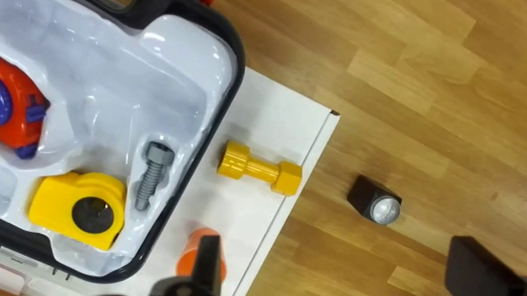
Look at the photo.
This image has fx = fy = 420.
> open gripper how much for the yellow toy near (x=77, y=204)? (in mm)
63
